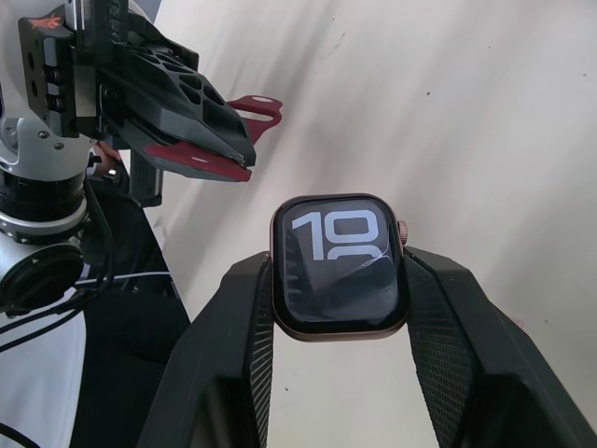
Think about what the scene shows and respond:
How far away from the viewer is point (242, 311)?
0.070 meters

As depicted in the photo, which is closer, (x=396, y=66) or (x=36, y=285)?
(x=396, y=66)

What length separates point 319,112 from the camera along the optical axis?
0.747 feet

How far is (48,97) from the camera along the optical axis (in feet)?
0.461

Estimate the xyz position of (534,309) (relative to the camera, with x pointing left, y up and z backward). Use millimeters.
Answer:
(-80, -29, -123)

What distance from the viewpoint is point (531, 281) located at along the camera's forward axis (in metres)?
0.125

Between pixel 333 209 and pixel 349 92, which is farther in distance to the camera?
pixel 349 92

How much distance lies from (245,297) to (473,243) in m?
0.104

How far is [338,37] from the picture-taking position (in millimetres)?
228

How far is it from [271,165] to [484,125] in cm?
14.3

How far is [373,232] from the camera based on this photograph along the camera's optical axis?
0.098 meters

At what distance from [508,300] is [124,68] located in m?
0.165

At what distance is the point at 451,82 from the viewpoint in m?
0.162

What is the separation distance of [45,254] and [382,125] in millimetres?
262

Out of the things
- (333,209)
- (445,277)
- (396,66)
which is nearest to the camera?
(445,277)

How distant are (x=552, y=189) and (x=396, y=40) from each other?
113 millimetres

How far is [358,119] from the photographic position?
20.1 cm

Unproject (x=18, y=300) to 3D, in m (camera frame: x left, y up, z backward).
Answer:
(0.216, -0.059, -0.282)

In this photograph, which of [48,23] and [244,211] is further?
[244,211]

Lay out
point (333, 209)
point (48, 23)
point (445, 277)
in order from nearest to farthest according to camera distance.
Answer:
point (445, 277) < point (333, 209) < point (48, 23)

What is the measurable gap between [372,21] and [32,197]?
0.817 feet

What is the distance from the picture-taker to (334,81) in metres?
0.223

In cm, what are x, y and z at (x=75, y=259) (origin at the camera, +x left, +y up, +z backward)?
(18.0, -2.8, -29.6)
